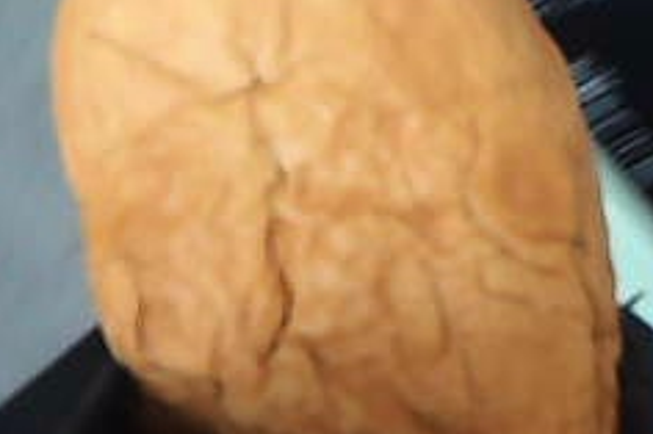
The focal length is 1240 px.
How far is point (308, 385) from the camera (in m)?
0.101
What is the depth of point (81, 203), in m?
0.116
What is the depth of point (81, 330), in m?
0.310
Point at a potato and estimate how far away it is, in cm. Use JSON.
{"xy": [347, 255], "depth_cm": 10.4}
